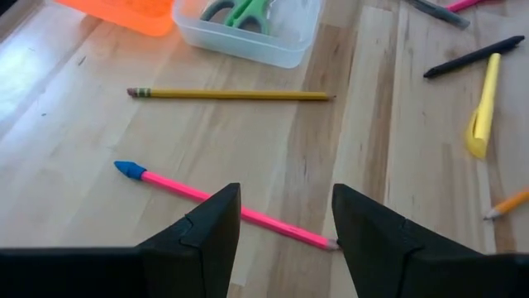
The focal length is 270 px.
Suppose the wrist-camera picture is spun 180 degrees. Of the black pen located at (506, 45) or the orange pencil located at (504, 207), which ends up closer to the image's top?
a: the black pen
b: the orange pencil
b: the orange pencil
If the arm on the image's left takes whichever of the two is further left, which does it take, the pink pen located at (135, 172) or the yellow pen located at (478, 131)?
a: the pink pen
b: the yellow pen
a: the pink pen
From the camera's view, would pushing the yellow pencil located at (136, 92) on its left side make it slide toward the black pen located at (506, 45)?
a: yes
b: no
a: yes
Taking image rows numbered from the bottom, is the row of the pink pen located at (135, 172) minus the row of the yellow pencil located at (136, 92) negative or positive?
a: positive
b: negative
b: negative
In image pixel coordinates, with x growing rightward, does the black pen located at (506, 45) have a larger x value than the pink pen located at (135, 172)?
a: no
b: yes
b: yes
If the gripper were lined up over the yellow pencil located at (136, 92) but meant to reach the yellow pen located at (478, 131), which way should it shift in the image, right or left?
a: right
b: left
a: right
